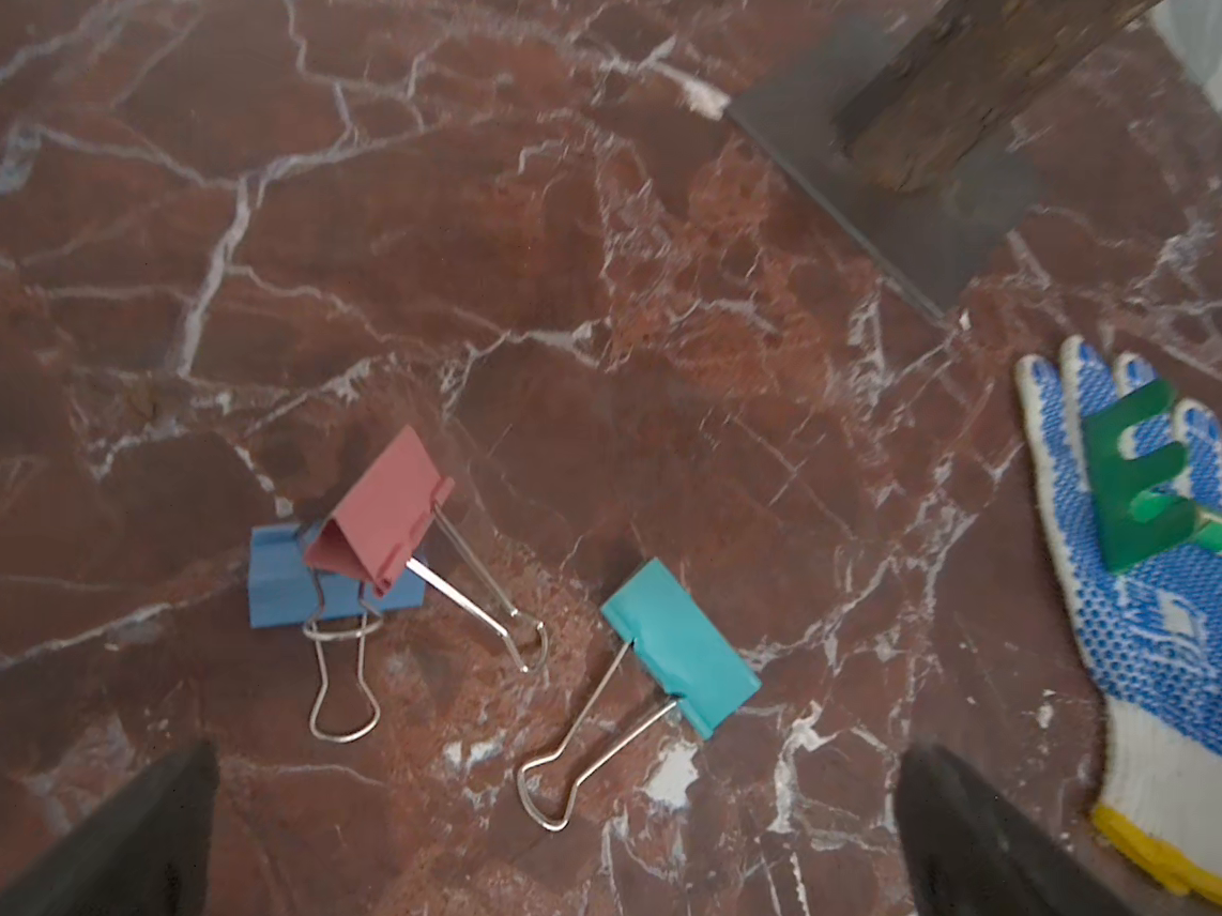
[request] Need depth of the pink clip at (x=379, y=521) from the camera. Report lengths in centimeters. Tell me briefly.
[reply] Roughly 21 cm.
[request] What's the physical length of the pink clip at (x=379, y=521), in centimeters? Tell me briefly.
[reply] 5 cm end to end.
